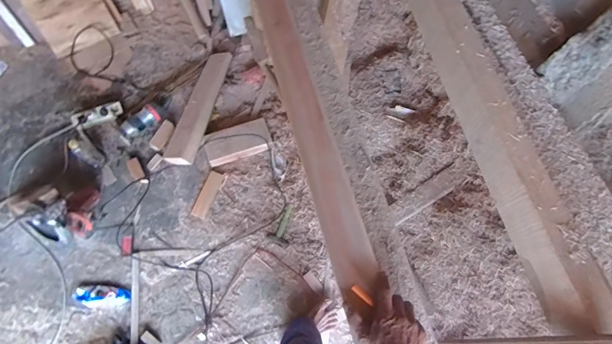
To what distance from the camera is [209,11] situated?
1.74 m

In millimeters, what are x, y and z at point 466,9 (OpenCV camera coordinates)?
(443, -447, 1012)

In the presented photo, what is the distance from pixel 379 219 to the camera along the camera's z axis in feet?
2.46

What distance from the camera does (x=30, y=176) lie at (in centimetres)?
146.6

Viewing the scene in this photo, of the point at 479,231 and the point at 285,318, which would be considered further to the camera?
the point at 285,318

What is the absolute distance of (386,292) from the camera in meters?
0.62

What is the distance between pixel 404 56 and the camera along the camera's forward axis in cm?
143.0

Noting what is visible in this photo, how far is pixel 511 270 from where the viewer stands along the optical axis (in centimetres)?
107.6

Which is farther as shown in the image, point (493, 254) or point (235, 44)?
point (235, 44)

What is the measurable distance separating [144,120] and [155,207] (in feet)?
1.25

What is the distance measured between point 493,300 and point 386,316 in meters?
0.72

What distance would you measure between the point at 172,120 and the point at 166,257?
0.60 m

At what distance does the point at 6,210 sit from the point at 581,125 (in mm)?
1900

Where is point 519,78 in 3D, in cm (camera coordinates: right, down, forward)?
(53.8, -23.6, 92.6)

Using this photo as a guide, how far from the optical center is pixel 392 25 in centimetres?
148.0

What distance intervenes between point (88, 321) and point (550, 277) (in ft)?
4.61

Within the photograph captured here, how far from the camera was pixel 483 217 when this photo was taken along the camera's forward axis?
3.714 feet

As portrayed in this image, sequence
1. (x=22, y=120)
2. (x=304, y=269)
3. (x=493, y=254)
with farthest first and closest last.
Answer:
1. (x=22, y=120)
2. (x=304, y=269)
3. (x=493, y=254)

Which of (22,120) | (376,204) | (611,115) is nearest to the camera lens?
(376,204)

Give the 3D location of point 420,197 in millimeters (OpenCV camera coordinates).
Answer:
(386, 87, 1237)

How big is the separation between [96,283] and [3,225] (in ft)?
1.38

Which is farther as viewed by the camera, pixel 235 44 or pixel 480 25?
pixel 235 44

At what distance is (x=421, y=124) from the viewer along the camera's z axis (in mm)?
1307
